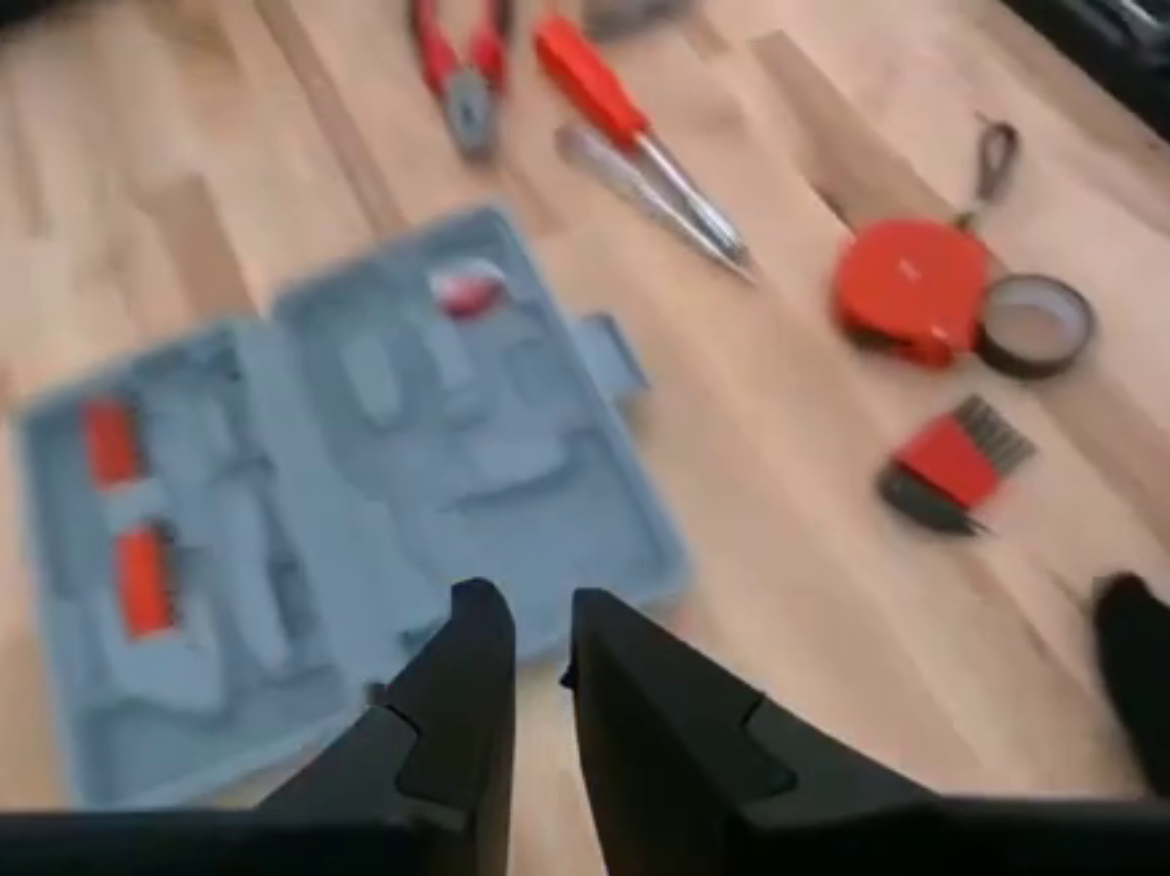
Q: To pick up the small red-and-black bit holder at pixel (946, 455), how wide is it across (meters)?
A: Best guess: 0.035 m.
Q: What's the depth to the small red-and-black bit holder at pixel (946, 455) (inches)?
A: 13.3 in or so.
